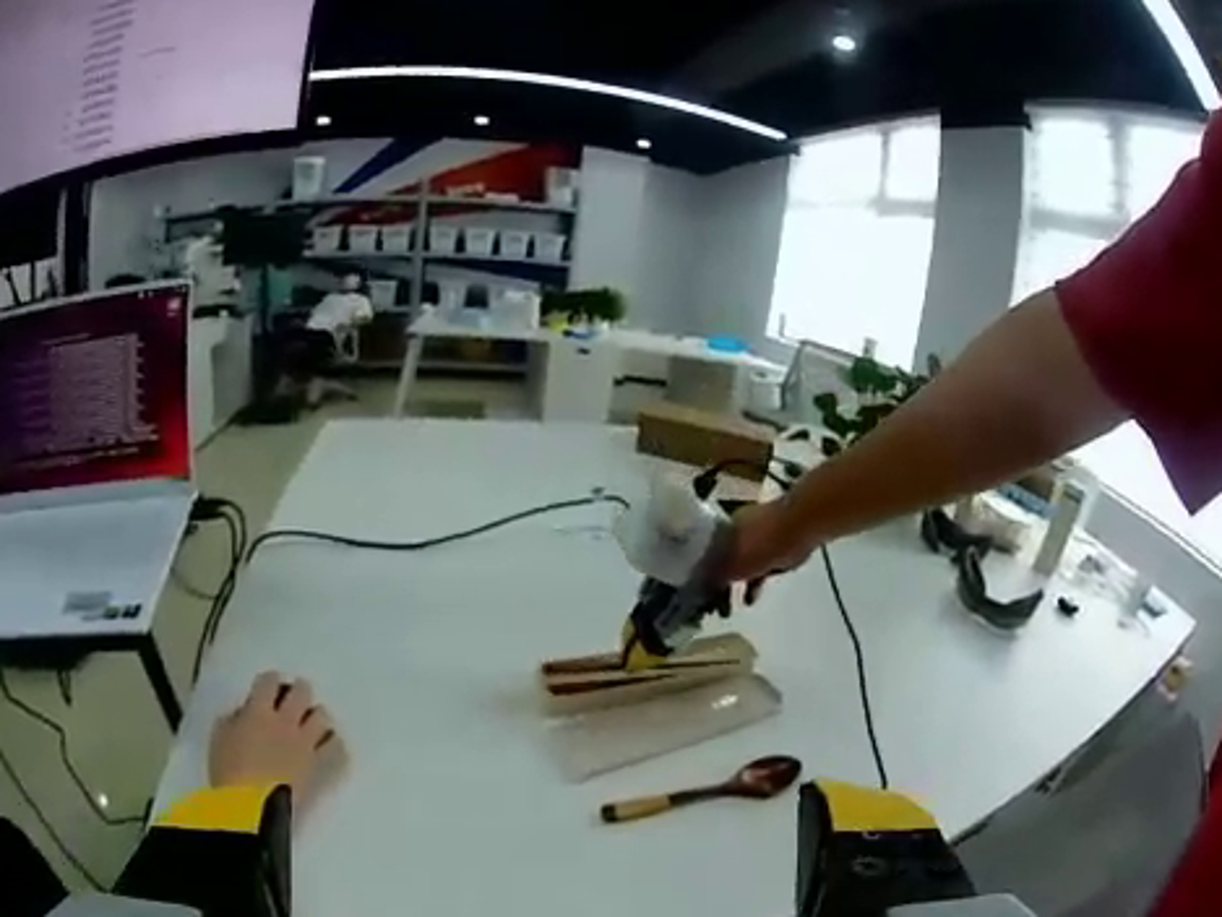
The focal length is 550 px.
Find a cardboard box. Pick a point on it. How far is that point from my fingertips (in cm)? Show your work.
Where the fingertips would meet: at (555, 751), depth ≈ 12.4 cm
Cardboard box: at (678, 433), depth ≈ 116.9 cm
Ahead = object depth − fingertip depth = 116.9 − 12.4 = 104.5 cm
Right of the fingertips ≈ 24.6 cm
Down from the fingertips ≈ -27.8 cm
Straight-line distance = √(ahead² + right² + down²) = √(104.5² + 24.6² + (-27.8)²) = 110.9 cm
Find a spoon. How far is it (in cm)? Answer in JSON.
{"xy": [767, 777], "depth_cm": 41.8}
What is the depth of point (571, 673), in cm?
51.2
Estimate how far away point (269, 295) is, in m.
3.419
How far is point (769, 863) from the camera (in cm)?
35.0
